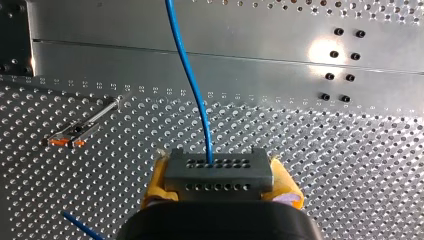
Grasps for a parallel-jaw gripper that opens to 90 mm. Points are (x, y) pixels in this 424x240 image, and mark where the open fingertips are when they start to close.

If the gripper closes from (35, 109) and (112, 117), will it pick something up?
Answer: No

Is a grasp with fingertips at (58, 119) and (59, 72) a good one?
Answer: No

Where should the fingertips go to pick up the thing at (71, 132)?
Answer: [[34, 130], [112, 138]]

